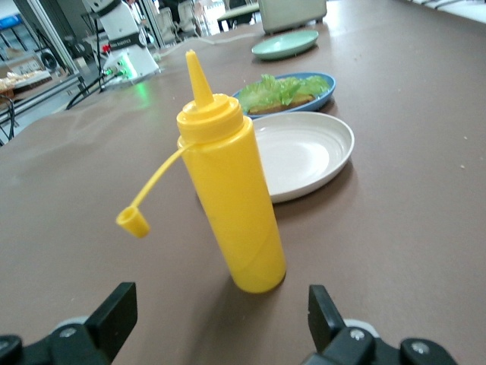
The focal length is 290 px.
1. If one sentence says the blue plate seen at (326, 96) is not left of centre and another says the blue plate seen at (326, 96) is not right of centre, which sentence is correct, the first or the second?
the first
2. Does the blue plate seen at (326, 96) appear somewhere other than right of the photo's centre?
no
